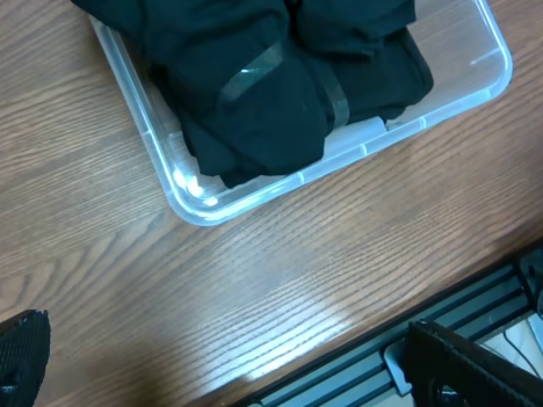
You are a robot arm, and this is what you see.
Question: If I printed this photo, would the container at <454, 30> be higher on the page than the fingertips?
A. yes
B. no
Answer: A.

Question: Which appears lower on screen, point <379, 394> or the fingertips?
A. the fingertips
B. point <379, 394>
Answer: B.

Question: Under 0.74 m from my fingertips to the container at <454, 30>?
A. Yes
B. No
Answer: A.

